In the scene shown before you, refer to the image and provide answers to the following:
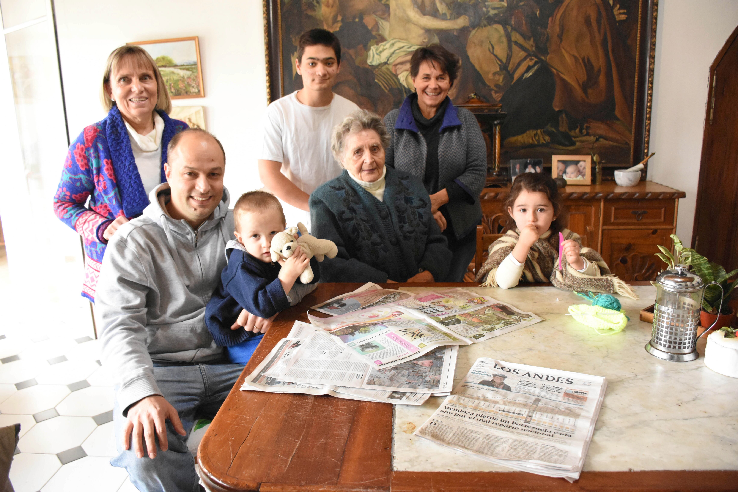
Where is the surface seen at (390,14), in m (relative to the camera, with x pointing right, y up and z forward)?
(0.17, 1.84, 3.93)

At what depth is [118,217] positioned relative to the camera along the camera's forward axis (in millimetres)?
1938

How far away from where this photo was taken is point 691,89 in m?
3.86

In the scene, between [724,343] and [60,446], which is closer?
[724,343]

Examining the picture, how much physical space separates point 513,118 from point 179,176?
308 cm

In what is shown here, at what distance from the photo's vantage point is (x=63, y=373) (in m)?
3.01

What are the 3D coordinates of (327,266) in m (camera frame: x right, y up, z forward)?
(-0.16, -0.08, 1.94)

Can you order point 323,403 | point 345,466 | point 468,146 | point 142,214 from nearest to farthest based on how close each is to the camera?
point 345,466
point 323,403
point 142,214
point 468,146

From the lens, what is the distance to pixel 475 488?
774 millimetres

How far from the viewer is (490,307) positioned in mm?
1545

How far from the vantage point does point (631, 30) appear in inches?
150

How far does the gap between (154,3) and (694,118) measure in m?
4.45

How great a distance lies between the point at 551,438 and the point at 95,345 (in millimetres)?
3395

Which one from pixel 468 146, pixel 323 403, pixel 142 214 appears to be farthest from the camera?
pixel 468 146

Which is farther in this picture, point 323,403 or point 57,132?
point 57,132

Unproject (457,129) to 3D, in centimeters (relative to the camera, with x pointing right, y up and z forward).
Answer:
(44, 58, 247)

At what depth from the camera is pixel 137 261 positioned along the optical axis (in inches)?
60.2

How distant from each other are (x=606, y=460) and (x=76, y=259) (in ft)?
14.3

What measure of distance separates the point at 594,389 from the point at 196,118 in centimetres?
393

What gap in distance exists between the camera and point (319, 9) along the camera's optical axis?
3.95 metres

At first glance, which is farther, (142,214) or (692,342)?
(142,214)

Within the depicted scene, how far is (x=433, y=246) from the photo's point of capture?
86.8 inches

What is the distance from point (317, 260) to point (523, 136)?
284cm
